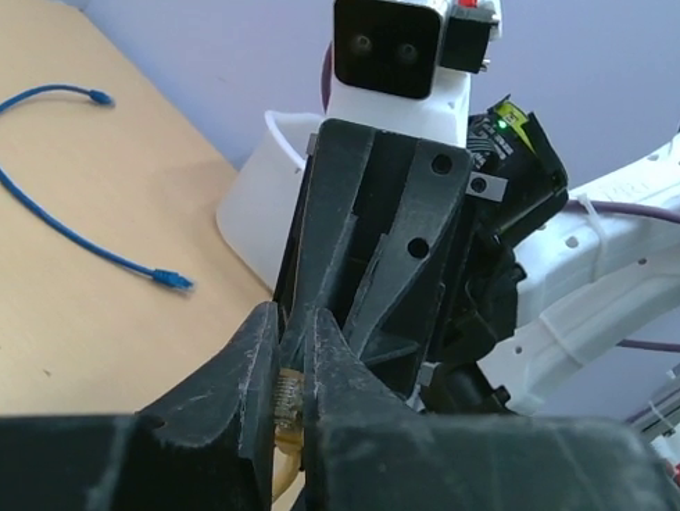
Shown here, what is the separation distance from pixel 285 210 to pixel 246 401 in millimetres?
507

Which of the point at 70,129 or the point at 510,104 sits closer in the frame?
the point at 510,104

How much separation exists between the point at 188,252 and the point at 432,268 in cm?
41.7

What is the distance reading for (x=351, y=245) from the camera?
202 millimetres

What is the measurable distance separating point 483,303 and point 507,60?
504 mm

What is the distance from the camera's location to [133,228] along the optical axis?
0.526 meters

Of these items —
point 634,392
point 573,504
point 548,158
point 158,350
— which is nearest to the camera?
point 573,504

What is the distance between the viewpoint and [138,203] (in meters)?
0.562

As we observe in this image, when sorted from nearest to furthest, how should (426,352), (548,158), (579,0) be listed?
1. (426,352)
2. (548,158)
3. (579,0)

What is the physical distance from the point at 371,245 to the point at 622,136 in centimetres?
62.4

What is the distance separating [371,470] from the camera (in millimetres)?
32

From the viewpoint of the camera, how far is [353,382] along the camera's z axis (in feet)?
0.297

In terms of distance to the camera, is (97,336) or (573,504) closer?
(573,504)

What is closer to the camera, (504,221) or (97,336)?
(504,221)

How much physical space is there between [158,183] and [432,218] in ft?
1.626

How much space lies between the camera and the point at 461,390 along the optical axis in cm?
46.1

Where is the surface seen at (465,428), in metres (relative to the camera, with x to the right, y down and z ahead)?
(0.008, 0.011, 0.034)

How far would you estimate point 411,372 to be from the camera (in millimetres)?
202

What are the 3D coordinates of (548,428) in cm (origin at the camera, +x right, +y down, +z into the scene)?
(1.3, 1.1, 3.4)

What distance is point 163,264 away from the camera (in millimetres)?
519

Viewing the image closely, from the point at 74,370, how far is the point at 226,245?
287 millimetres

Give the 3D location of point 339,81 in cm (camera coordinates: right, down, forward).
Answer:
(0.0, -7.2, 22.5)

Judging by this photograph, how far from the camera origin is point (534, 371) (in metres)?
0.454
